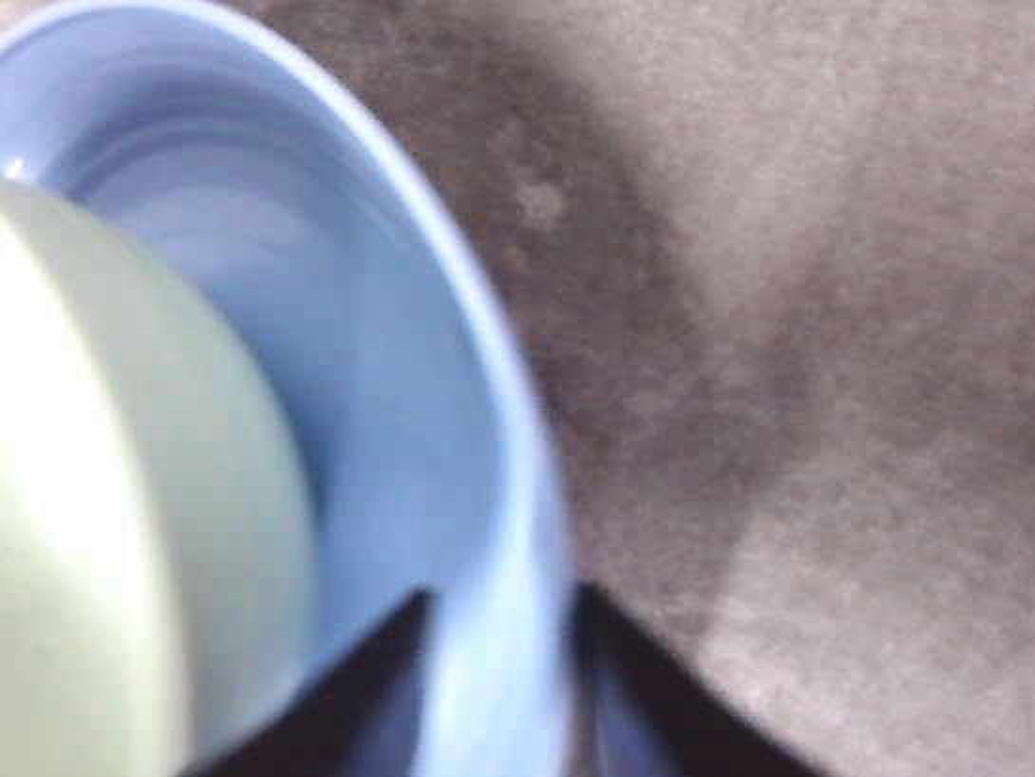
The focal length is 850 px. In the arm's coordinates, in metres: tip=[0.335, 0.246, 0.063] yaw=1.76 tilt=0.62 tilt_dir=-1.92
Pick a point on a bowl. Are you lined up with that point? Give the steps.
Bowl: at (29, 527)
Going straight down, the gripper lands at: (593, 570)
Error right in the image ~ -0.115 m
Error up in the image ~ 0.000 m
Image right, in the arm's axes = (cos(yaw), sin(yaw)) = (cos(1.76), sin(1.76)) = (-0.188, 0.982)
Image up, in the arm's axes = (-sin(yaw), cos(yaw)) = (-0.982, -0.188)
Move = error right * image right + error up * image up = -0.115 * (-0.188, 0.982) + 0.000 * (-0.982, -0.188) = (0.022, -0.113) m
Goal = tip + move = (0.335, 0.246) + (0.022, -0.113) = (0.357, 0.133) m
Length of the move = sqrt(0.022**2 + (-0.113)**2) = 0.115 m
Lined up (within 0.02 m)? 0.115 >= 0.02, so no
